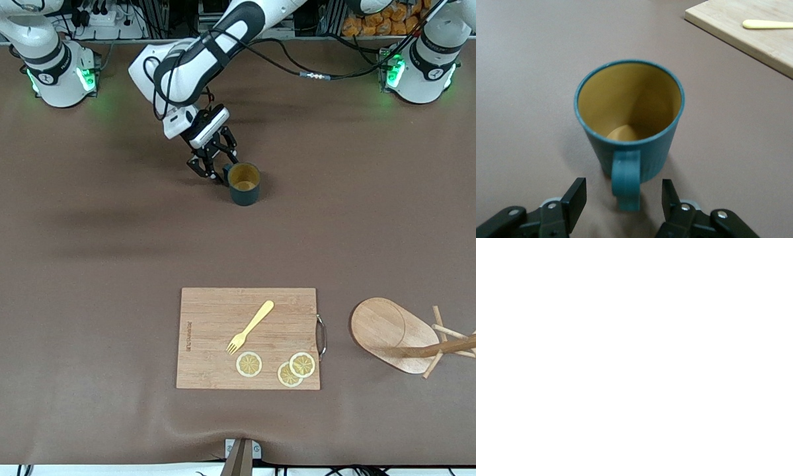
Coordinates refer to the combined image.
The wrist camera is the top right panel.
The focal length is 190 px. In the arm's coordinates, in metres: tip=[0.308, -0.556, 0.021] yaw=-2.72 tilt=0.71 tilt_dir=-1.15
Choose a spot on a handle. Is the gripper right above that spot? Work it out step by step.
Handle: at (625, 181)
Going straight down, the gripper lands at: (624, 193)
Offset right in the image ≈ 0.005 m
Offset up in the image ≈ -0.009 m (measured in the arm's xy plane; from this camera angle, the point appears above the landing spot)
Image right, in the arm's axes = (cos(yaw), sin(yaw)) = (cos(-2.72), sin(-2.72)) = (-0.912, -0.409)
Image up, in the arm's axes = (-sin(yaw), cos(yaw)) = (0.409, -0.912)
Move = offset right · image right + offset up · image up = 0.005 · (-0.912, -0.409) + (-0.009) · (0.409, -0.912) = (-0.008, 0.006) m
New position = tip + move = (0.308, -0.556) + (-0.008, 0.006) = (0.300, -0.550) m
Length of the move = √((-0.008)² + 0.006²) = 0.010 m
Lined up (within 0.02 m)? 0.010 < 0.02, so yes
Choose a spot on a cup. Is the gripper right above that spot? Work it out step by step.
Cup: at (630, 114)
Going straight down, the gripper lands at: (624, 193)
Offset right in the image ≈ 0.005 m
Offset up in the image ≈ 0.090 m
Image right, in the arm's axes = (cos(yaw), sin(yaw)) = (cos(-2.72), sin(-2.72)) = (-0.912, -0.409)
Image up, in the arm's axes = (-sin(yaw), cos(yaw)) = (0.409, -0.912)
Move = offset right · image right + offset up · image up = 0.005 · (-0.912, -0.409) + 0.090 · (0.409, -0.912) = (0.032, -0.084) m
New position = tip + move = (0.308, -0.556) + (0.032, -0.084) = (0.340, -0.640) m
Length of the move = √(0.032² + (-0.084)²) = 0.090 m
Lined up (within 0.02 m)? 0.090 ≥ 0.02, so no
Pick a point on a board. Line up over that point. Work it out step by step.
Board: at (758, 42)
Going straight down, the gripper lands at: (624, 193)
Offset right in the image ≈ 0.218 m
Offset up in the image ≈ 0.241 m
Image right, in the arm's axes = (cos(yaw), sin(yaw)) = (cos(-2.72), sin(-2.72)) = (-0.912, -0.409)
Image up, in the arm's axes = (-sin(yaw), cos(yaw)) = (0.409, -0.912)
Move = offset right · image right + offset up · image up = 0.218 · (-0.912, -0.409) + 0.241 · (0.409, -0.912) = (-0.100, -0.309) m
New position = tip + move = (0.308, -0.556) + (-0.100, -0.309) = (0.208, -0.865) m
Length of the move = √((-0.100)² + (-0.309)²) = 0.325 m
Lined up before the move (within 0.02 m)? 0.325 ≥ 0.02, so no
